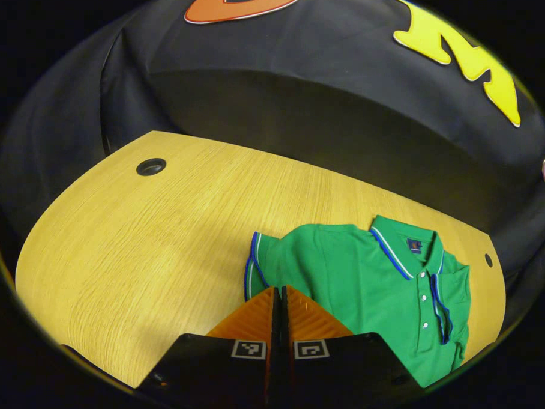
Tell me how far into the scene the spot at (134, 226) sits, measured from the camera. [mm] Close to 184 millimeters.
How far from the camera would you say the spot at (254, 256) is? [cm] Estimated at 18.1 centimeters.
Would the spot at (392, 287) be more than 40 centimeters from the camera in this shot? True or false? false
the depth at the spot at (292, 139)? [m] 0.320 meters.
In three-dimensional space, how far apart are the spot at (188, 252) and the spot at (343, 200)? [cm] Just about 23.2 centimeters.
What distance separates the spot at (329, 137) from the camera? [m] Close to 0.295 meters.
